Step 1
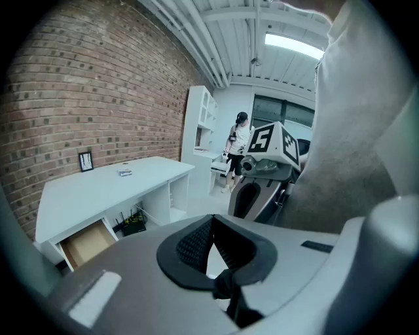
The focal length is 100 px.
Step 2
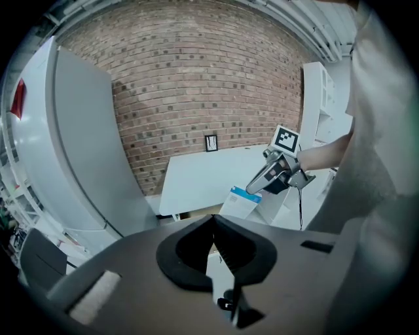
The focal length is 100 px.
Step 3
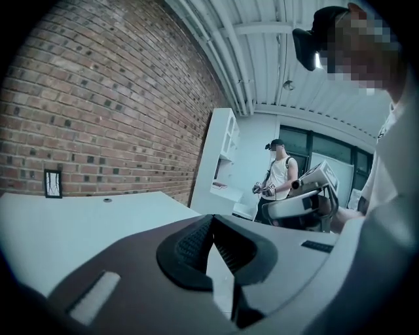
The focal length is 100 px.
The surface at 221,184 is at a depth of 1.74 m.
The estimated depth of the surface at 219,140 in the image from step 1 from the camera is 2.64 m.
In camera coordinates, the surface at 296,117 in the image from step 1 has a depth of 2.19 m.
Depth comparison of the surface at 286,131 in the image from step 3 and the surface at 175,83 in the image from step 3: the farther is the surface at 286,131 in the image from step 3.
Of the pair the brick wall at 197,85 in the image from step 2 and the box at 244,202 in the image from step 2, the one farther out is the brick wall.
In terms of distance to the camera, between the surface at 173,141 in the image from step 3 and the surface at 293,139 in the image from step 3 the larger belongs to the surface at 293,139 in the image from step 3.
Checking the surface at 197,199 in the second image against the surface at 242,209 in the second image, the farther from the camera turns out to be the surface at 197,199 in the second image.
